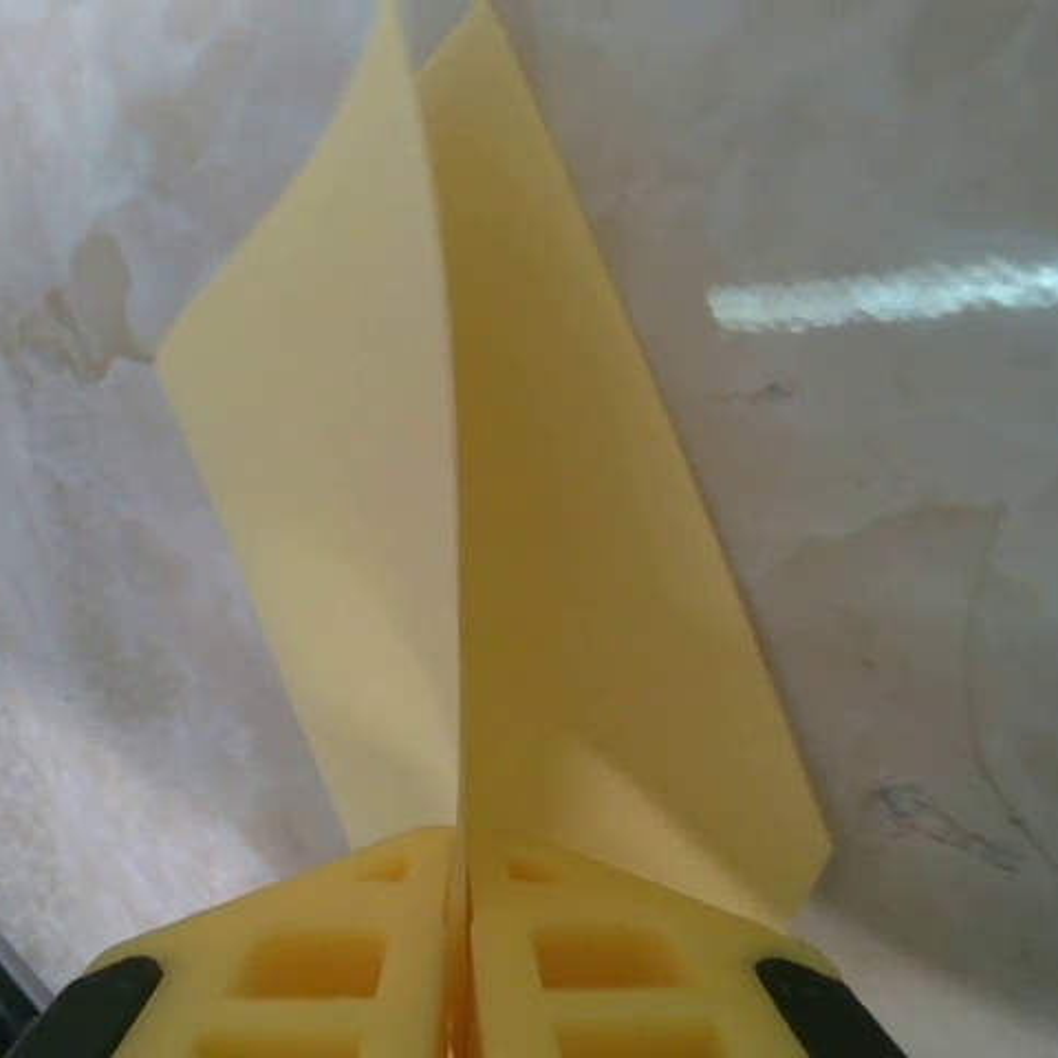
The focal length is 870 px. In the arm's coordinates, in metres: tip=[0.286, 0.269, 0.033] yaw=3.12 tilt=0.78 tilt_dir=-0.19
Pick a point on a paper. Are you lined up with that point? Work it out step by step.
Paper: at (624, 737)
Where the gripper would land if it went straight down: (582, 781)
Offset right in the image ≈ 0.005 m
Offset up in the image ≈ 0.009 m
Image right, in the arm's axes = (cos(yaw), sin(yaw)) = (cos(3.12), sin(3.12)) = (-1.000, 0.022)
Image up, in the arm's axes = (-sin(yaw), cos(yaw)) = (-0.022, -1.000)
Move = offset right × image right + offset up × image up = 0.005 × (-1.000, 0.022) + 0.009 × (-0.022, -1.000) = (-0.005, -0.009) m
New position = tip + move = (0.286, 0.269) + (-0.005, -0.009) = (0.281, 0.260) m
Distance to move = √((-0.005)² + (-0.009)²) = 0.010 m
Lined up (within 0.02 m)? 0.010 < 0.02, so yes
